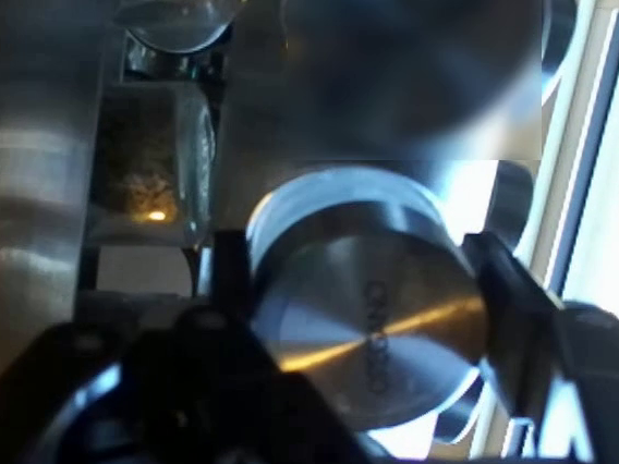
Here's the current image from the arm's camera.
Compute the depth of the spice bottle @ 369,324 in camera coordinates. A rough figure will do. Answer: ~6 in
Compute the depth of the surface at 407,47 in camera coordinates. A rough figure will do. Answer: ~6 in
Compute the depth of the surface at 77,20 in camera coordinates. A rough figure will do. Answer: ~7 in
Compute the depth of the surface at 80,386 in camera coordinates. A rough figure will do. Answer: ~4 in
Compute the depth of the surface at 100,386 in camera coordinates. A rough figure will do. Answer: ~4 in
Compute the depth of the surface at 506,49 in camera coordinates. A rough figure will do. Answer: ~6 in
